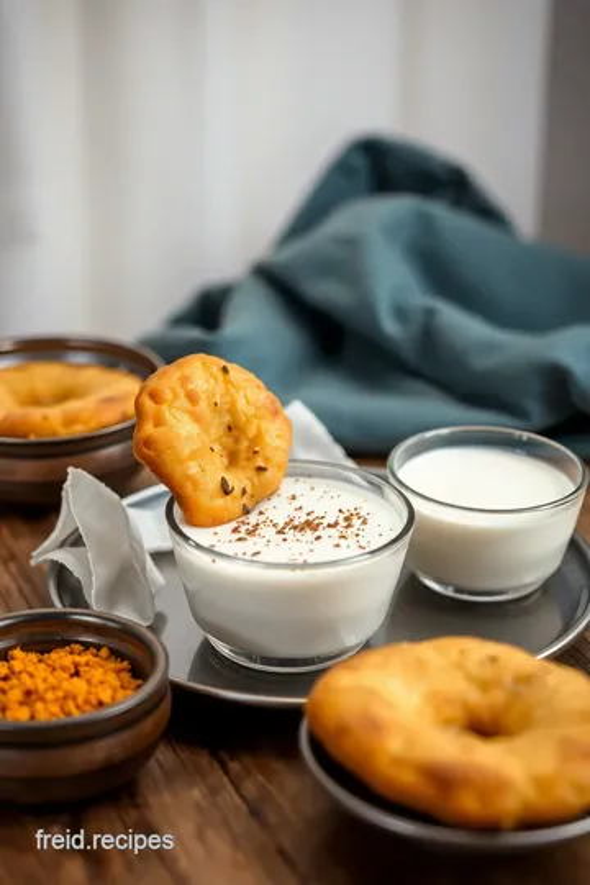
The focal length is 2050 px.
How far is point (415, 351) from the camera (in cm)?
107.8
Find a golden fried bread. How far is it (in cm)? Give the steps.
Location: (212, 438)
Opposite edges: (169, 366), (251, 507)
Apparent size = √((251 − 169)² + (507 − 366)²) = 163 px
Actual size ≈ 6.2 cm
Distance = focal length × actual size / apparent size = 2050 × 6.2 / 163 = 78.0 cm
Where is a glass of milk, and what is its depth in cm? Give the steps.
Location: (297, 569)
Opposite edges: (195, 618), (412, 510)
Apparent size = √((412 − 195)² + (618 − 510)²) = 242 px
Actual size ≈ 8.9 cm
Distance = focal length × actual size / apparent size = 2050 × 8.9 / 242 = 75.4 cm
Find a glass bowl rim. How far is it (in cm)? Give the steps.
Location: (310, 564)
Opposite edges: (172, 535), (412, 512)
Apparent size = √((412 − 172)² + (535 − 512)²) = 241 px
Actual size ≈ 8.9 cm
Distance = focal length × actual size / apparent size = 2050 × 8.9 / 241 = 75.7 cm
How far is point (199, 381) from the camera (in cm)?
78.2
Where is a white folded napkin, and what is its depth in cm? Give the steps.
Location: (140, 531)
Opposite edges: (35, 564), (326, 430)
Apparent size = √((326 − 35)² + (564 − 430)²) = 320 px
Actual size ≈ 12.9 cm
Distance = focal length × actual size / apparent size = 2050 × 12.9 / 320 = 82.6 cm
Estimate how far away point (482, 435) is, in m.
0.884
